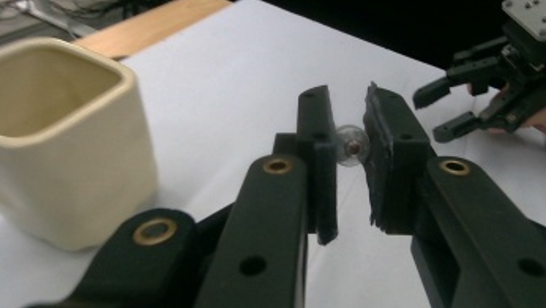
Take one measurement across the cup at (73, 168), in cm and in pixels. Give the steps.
Actual size ≈ 13.3 cm
Edge pixels: (73, 45), (73, 250)
Apparent size = 250 - 45 = 205 px
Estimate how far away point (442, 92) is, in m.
0.351
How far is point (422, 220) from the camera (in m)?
0.086
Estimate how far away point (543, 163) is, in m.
0.393
